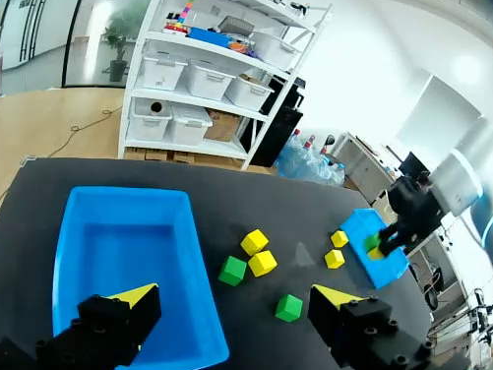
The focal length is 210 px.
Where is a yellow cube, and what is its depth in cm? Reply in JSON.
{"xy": [262, 262], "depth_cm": 31.8}
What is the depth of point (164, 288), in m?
0.255
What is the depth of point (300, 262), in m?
0.391
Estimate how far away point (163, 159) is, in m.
1.486
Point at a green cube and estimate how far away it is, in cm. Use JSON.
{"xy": [288, 308], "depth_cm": 27.6}
